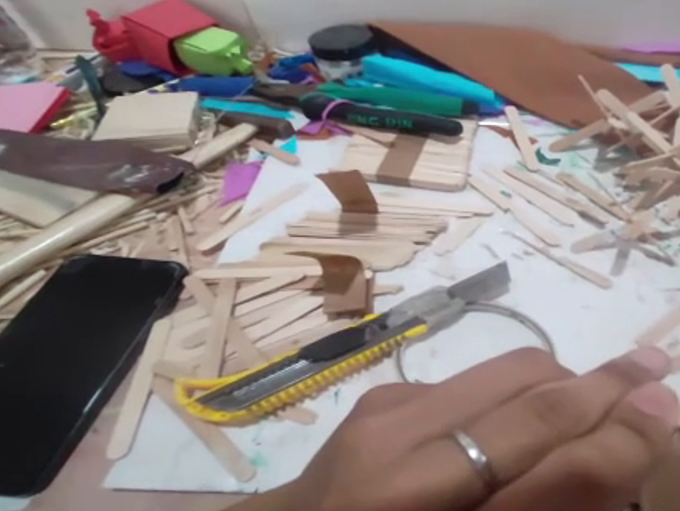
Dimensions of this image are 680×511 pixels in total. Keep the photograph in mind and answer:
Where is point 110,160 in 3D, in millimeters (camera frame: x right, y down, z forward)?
(-154, -89, 417)

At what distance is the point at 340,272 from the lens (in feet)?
0.98

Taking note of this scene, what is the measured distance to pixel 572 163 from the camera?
34.9 cm

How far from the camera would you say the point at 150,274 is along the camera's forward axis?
0.34m

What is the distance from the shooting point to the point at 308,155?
1.331ft

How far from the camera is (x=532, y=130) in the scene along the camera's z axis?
0.38 meters

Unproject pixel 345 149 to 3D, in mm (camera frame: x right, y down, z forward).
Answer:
(7, -105, 391)

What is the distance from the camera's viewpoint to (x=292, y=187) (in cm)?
38.0

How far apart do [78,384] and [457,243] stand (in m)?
0.23

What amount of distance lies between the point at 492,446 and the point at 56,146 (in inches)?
16.70

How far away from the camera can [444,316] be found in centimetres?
26.8

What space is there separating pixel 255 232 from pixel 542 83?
269 mm

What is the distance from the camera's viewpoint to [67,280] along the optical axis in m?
0.35

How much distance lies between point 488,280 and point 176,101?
0.35m

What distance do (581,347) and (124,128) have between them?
1.297ft

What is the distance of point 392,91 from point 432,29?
8.0 centimetres

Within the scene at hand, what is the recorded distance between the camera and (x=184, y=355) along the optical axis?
11.68 inches

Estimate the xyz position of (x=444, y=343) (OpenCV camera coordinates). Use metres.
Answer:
(0.058, 0.065, 0.276)
